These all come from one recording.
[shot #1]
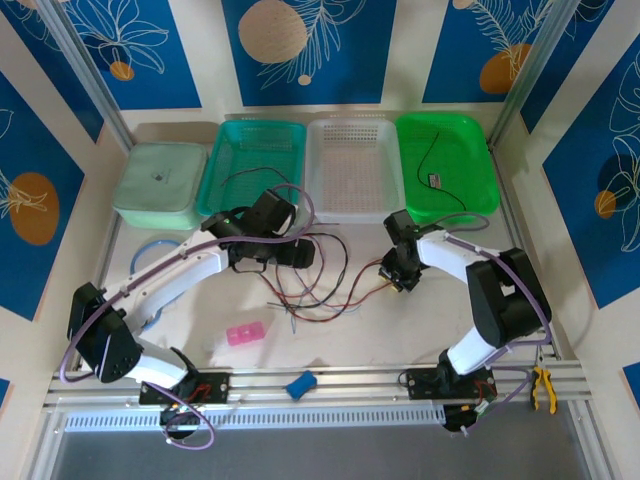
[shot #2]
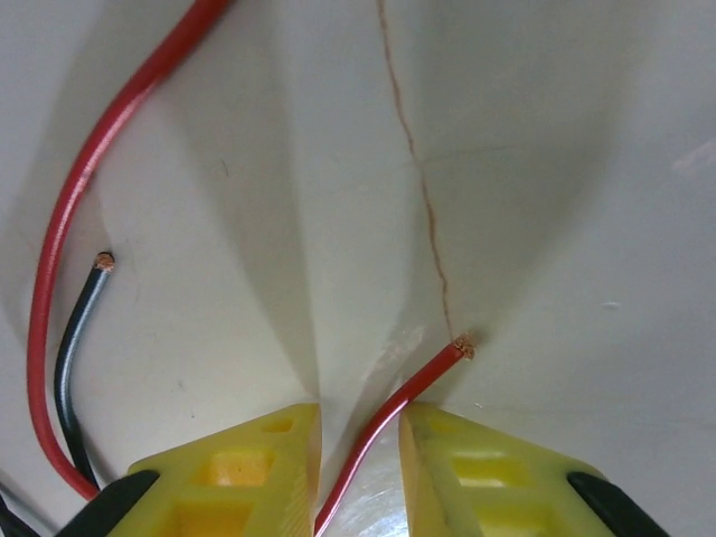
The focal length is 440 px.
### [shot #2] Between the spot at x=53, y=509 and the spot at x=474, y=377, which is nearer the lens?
The spot at x=474, y=377.

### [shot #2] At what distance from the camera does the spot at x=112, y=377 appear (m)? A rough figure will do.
0.10m.

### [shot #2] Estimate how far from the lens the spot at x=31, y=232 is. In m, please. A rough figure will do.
0.08m.

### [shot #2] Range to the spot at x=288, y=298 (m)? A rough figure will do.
0.08m.

